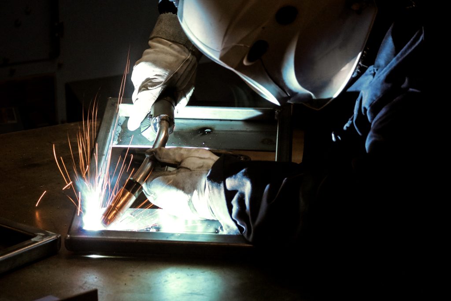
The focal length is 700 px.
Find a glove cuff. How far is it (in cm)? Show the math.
Pixel: (173, 33)
Endpoints: (156, 19), (201, 55)
Span in the image = √((201 − 156)² + (55 − 19)²) = 58 px
Actual span ≈ 12.2 cm
Depth = focal length × actual span ÷ span in the image = 700 × 12.2 ÷ 58 = 147.2 cm
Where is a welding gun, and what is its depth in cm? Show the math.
Pixel: (148, 165)
Endpoints: (107, 226), (172, 97)
Span in the image = √((172 − 107)² + (226 − 97)²) = 144 px
Actual span ≈ 26.0 cm
Depth = focal length × actual span ÷ span in the image = 700 × 26.0 ÷ 144 = 126.4 cm
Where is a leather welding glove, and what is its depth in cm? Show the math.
Pixel: (164, 68)
Endpoints: (134, 130), (178, 20)
Span in the image = √((178 − 134)² + (130 − 20)²) = 118 px
Actual span ≈ 25.1 cm
Depth = focal length × actual span ÷ span in the image = 700 × 25.1 ÷ 118 = 148.9 cm
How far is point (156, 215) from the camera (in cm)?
128.2
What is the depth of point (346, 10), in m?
1.106
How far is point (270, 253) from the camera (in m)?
1.165
